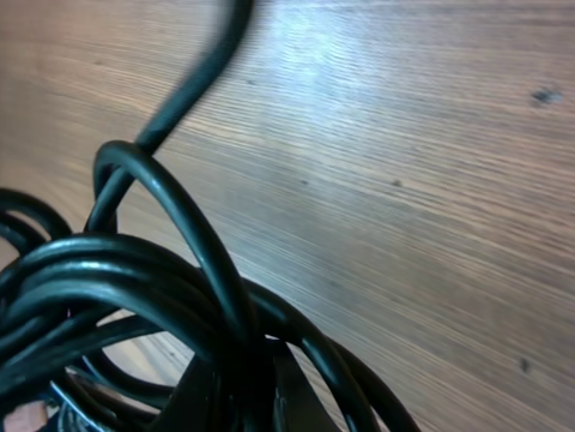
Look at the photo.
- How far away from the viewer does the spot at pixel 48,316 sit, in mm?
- 110 mm
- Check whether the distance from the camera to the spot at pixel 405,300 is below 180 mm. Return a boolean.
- false
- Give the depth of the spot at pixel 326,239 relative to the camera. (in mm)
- 266 mm
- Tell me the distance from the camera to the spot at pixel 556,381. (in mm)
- 206 mm
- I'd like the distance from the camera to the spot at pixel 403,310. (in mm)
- 244 mm
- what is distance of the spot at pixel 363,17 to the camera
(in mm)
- 233 mm
